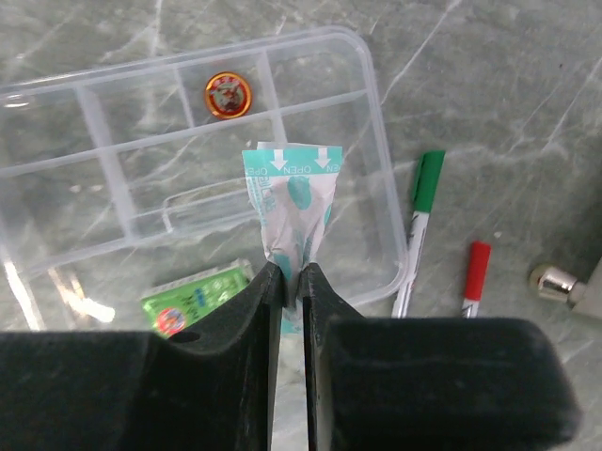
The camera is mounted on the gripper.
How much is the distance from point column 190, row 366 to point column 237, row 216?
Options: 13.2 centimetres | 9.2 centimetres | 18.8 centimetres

18.8 centimetres

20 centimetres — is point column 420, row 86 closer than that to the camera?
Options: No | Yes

No

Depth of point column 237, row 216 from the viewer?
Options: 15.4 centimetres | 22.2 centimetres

22.2 centimetres

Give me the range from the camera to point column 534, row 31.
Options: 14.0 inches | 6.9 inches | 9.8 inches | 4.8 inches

9.8 inches

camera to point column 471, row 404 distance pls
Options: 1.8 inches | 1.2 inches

1.2 inches

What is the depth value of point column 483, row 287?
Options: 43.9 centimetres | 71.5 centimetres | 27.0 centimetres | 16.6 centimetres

27.0 centimetres

